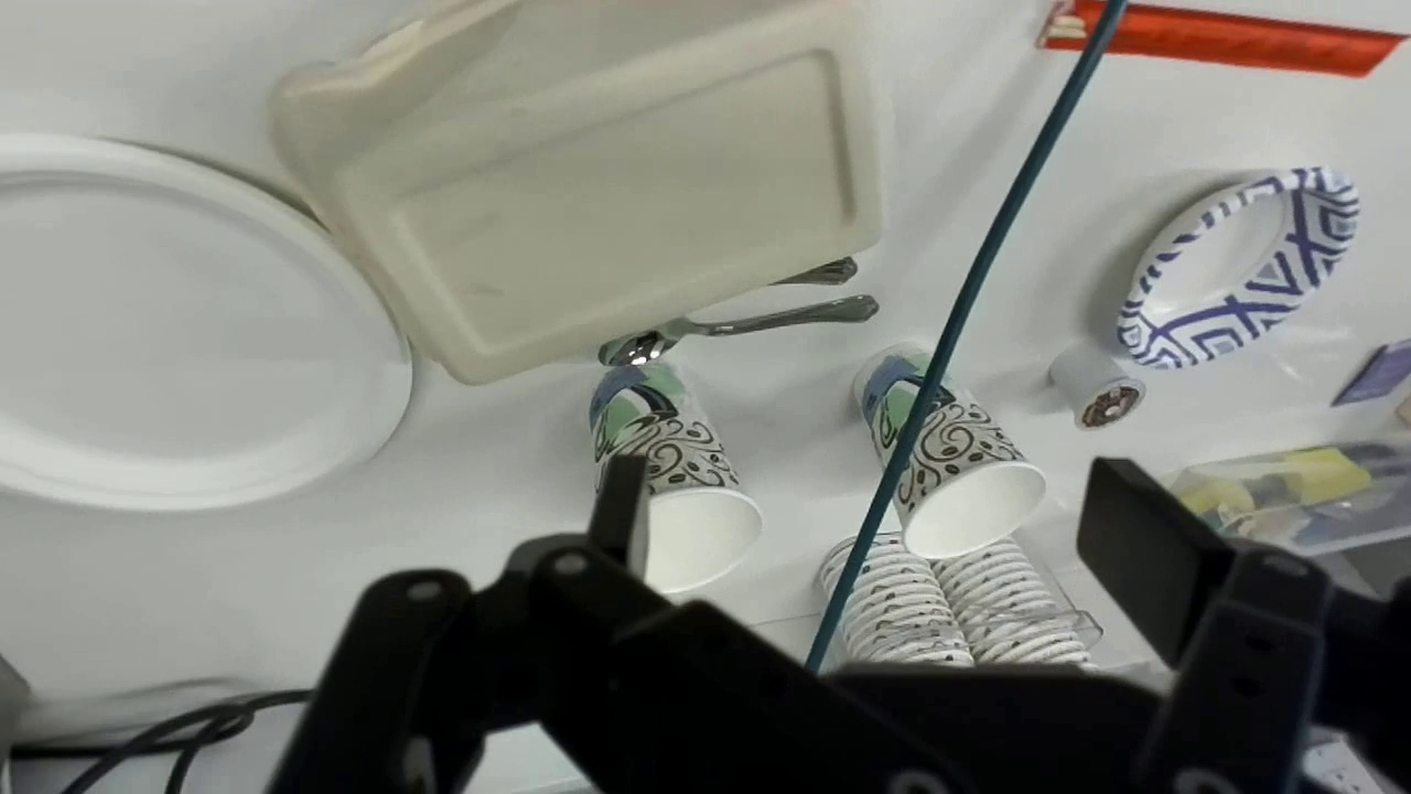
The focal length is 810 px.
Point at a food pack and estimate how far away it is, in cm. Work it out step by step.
Pixel: (627, 210)
Endpoints: (328, 230), (871, 82)
Span in the image = sqrt((871 - 328)^2 + (230 - 82)^2) = 563 px
Physical span: about 20.1 cm
Depth = focal length * physical span / span in the image = 810 * 20.1 / 563 = 28.9 cm
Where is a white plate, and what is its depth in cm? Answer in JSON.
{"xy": [187, 331], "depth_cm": 37.1}
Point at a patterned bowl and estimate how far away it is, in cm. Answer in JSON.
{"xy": [1241, 266], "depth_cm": 53.1}
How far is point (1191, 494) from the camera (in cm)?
73.8
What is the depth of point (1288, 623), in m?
0.095
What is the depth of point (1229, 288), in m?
0.541
